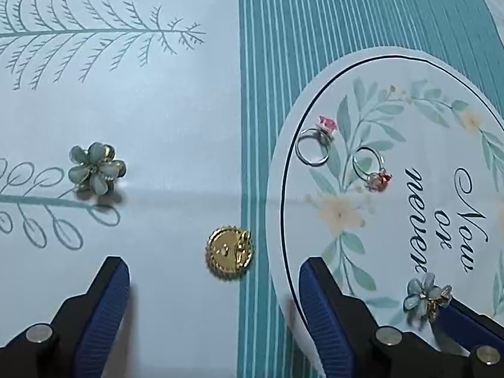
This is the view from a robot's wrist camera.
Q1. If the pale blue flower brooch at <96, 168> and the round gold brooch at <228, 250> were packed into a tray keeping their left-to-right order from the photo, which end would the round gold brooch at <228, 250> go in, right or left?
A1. Right.

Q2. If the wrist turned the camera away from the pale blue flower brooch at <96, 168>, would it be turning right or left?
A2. Right.

